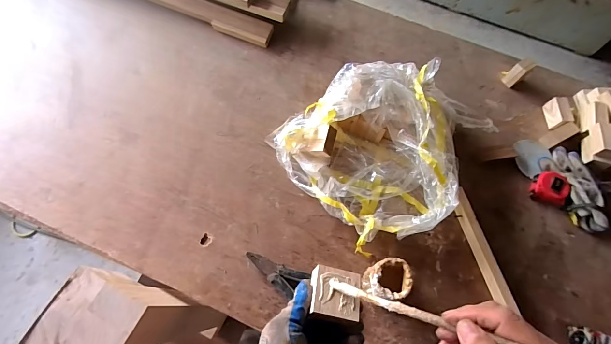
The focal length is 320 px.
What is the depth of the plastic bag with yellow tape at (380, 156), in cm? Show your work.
Endpoints: (297, 187), (439, 59)
True size: about 37.6 cm
Size in the image = sqrt((439 - 297)^2 + (187 - 59)^2) = 191 px
Distance from the camera = focal length * true size / size in the image = 320 * 37.6 / 191 = 63.0 cm
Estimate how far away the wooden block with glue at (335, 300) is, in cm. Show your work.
Endpoints: (332, 267), (332, 321)
True size: about 7.1 cm
Size in the image = 321 - 267 = 54 px
Distance from the camera = focal length * true size / size in the image = 320 * 7.1 / 54 = 42.1 cm
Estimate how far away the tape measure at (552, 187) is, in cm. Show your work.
Endpoints: (530, 183), (569, 195)
True size: about 8.3 cm
Size in the image = sqrt((569 - 530)^2 + (195 - 183)^2) = 41 px
Distance from the camera = focal length * true size / size in the image = 320 * 8.3 / 41 = 64.8 cm
